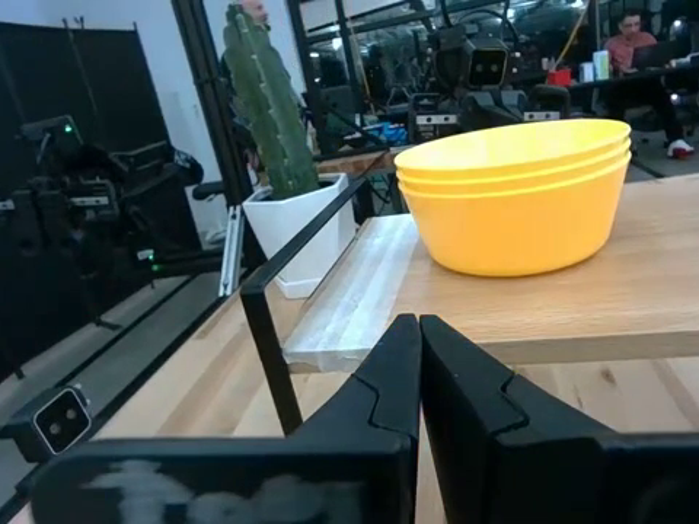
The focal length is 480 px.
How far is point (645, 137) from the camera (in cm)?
435.5
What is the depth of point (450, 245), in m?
0.231
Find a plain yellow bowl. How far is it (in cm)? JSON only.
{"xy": [508, 233], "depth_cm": 21.4}
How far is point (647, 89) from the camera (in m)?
3.731
